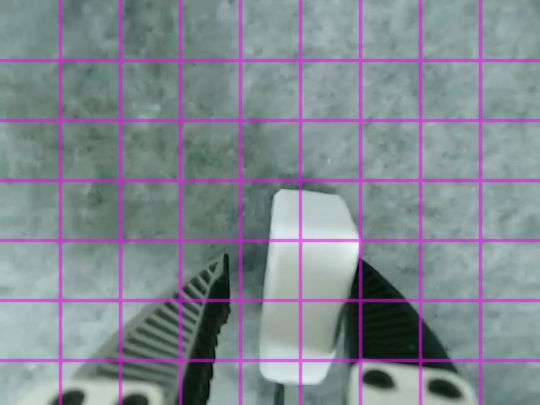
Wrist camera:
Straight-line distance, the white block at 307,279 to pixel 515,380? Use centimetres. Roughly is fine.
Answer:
10 centimetres
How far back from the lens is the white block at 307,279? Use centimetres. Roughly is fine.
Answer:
9 centimetres
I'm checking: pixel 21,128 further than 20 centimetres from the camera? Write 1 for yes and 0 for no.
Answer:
0
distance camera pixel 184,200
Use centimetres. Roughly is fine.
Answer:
12 centimetres
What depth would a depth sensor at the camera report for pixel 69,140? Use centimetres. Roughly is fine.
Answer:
11 centimetres
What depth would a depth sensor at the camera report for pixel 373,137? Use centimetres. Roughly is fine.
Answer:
11 centimetres
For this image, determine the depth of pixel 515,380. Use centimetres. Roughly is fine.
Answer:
14 centimetres
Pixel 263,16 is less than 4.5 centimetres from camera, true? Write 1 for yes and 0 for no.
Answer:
0
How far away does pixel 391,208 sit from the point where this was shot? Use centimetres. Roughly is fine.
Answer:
12 centimetres
